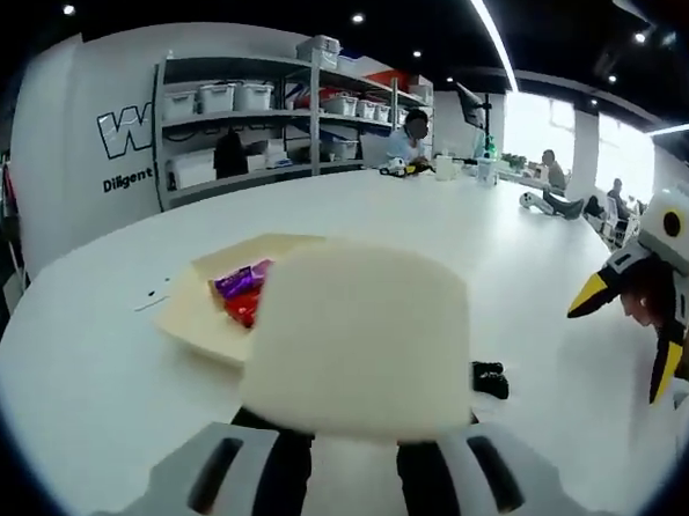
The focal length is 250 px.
the spot at pixel <313, 355> depth estimate: 7 centimetres
depth at the spot at pixel <174, 116>: 128 centimetres
nearer to lens (the spot at pixel <395, 129> / the spot at pixel <349, 72>): The spot at pixel <349, 72>
depth reading for the spot at pixel <219, 242>: 38 centimetres
distance from camera to the spot at pixel <440, 208>: 55 centimetres
the spot at pixel <453, 96> depth from viewpoint: 403 centimetres
